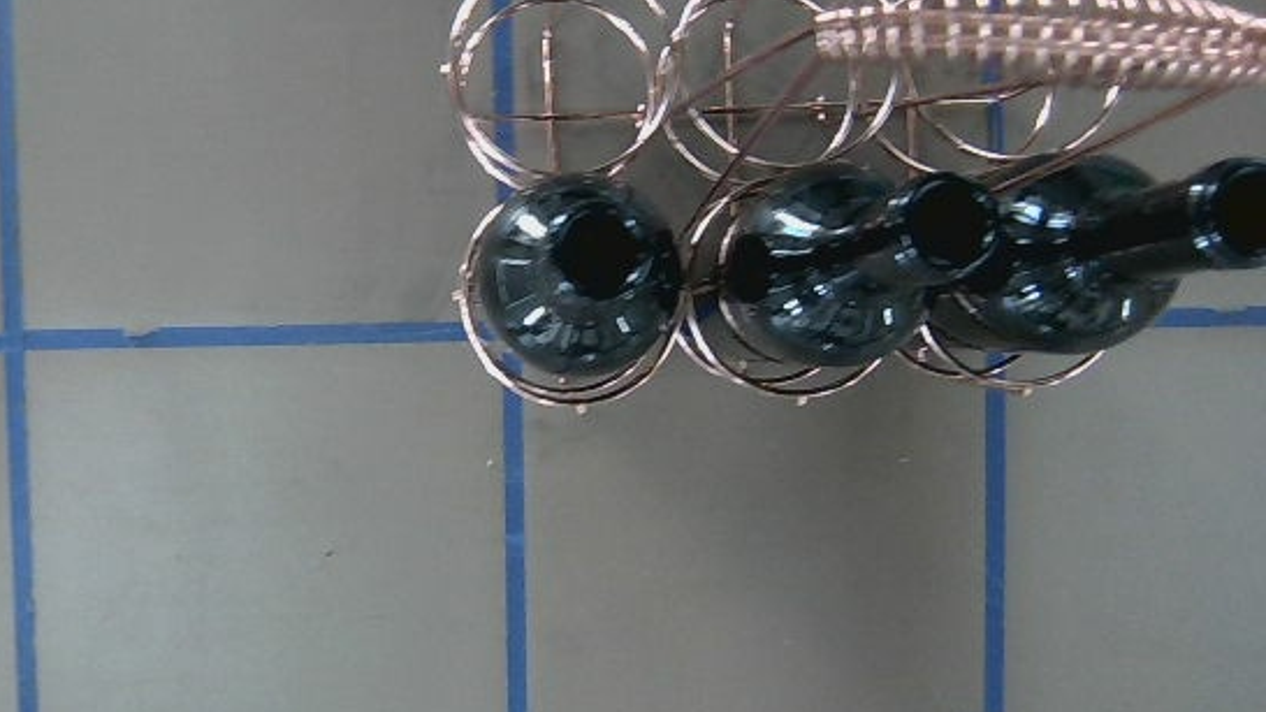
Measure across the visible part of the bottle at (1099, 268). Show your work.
Real size ≈ 6.5 cm
Edges: (1099, 156), (1099, 349)
Size in the image = 349 - 156 = 193 px
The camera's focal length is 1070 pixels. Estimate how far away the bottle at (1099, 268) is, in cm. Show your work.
Depth = focal length * real size / size in the image = 1070 * 6.5 / 193 = 36.0 cm
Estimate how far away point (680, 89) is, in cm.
52.0
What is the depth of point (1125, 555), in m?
0.533
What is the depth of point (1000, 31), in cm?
20.0
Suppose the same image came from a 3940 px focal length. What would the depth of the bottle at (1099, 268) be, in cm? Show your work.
Depth = focal length * real size / size in the image = 3940 * 6.5 / 193 = 132.7 cm
